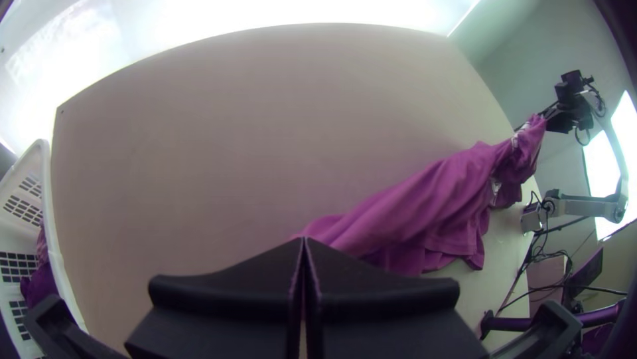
What depth does the camera see the cloth at 425,207 at? Use centimetres. Answer in a sentence.
The image puts the cloth at 425,207 at a depth of 28.1 cm.
What's the depth to the spot at pixel 123,271? Use centimetres. Answer in a sentence.
Looking through the camera, the spot at pixel 123,271 is about 20.0 cm away.
Can you tell me which is farther away, the spot at pixel 427,226 or the spot at pixel 237,36? Answer in a sentence.
From the camera's viewpoint, the farther of the spot at pixel 427,226 and the spot at pixel 237,36 is the spot at pixel 237,36.
What's the z-distance of the spot at pixel 229,133 from the camera? Use centimetres. Answer in a sentence.
The spot at pixel 229,133 has a depth from the camera of 29.0 cm.
Which is the far one, the spot at pixel 473,172 or the spot at pixel 364,91? Answer in a sentence.
Measured from the camera, the farther of the spot at pixel 473,172 and the spot at pixel 364,91 is the spot at pixel 364,91.
